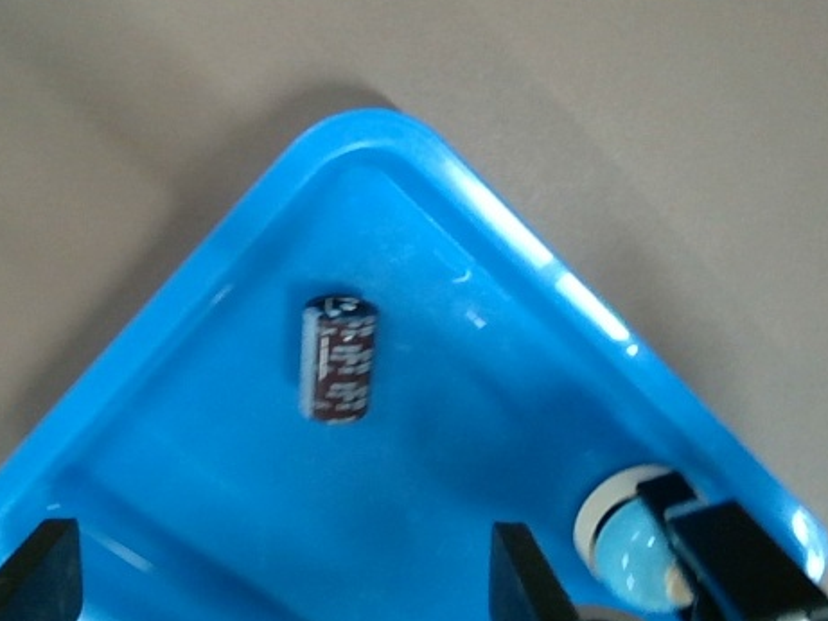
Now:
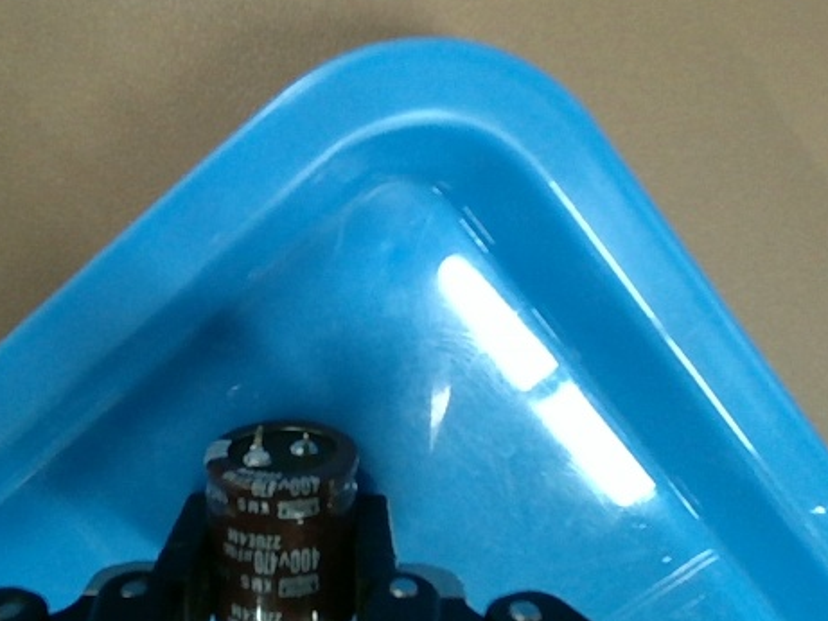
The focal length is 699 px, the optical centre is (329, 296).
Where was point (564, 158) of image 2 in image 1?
[426, 155]
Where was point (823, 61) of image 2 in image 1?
[574, 75]
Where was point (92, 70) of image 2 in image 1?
[195, 125]
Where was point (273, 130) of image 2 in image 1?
[293, 158]
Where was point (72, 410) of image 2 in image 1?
[208, 295]
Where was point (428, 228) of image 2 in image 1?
[373, 186]
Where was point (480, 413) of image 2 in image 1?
[412, 278]
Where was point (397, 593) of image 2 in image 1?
on the gripper
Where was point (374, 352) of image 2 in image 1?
[353, 252]
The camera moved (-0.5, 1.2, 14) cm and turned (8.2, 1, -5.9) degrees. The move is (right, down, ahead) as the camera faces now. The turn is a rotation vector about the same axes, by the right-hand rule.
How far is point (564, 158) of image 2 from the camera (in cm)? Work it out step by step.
In image 1: (426, 155)
Lens distortion: small
Corrected for the turn = (426, 155) rotated by (-8.2, -1, 5.9) degrees = (421, 267)
Disparity in x = 421 - 564 = -143 px
Pixels from centre = 421 - 329 = 92 px
Depth = (focal length * move right - pixels from centre * move ahead) / disparity = (699 * (-0.5) - 92 * 14) / (-143) = (-349.5 - 1288) / (-143) = -1637.5 / (-143) = 11.5 cm
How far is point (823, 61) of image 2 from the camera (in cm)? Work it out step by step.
In image 1: (574, 75)
Lens distortion: small
Corrected for the turn = (574, 75) rotated by (-8.2, -1, 5.9) degrees = (569, 206)
Disparity in x = 569 - 823 = -254 px
Pixels from centre = 569 - 329 = 240 px
Depth = (focal length * move right - pixels from centre * move ahead) / disparity = (699 * (-0.5) - 240 * 14) / (-254) = (-349.5 - 3360) / (-254) = -3709.5 / (-254) = 14.6 cm
